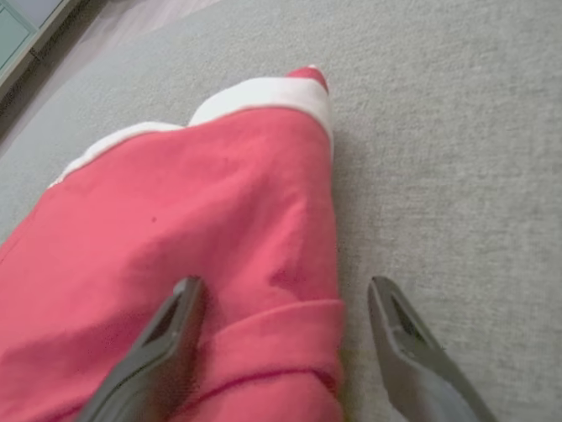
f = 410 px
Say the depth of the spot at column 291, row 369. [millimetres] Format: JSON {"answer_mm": 86}
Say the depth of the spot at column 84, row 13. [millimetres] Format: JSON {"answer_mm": 2427}
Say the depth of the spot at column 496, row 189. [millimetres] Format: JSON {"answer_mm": 115}
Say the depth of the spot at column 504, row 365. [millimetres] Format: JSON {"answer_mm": 89}
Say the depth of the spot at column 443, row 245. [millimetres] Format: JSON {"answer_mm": 113}
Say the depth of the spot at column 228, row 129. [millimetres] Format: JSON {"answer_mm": 124}
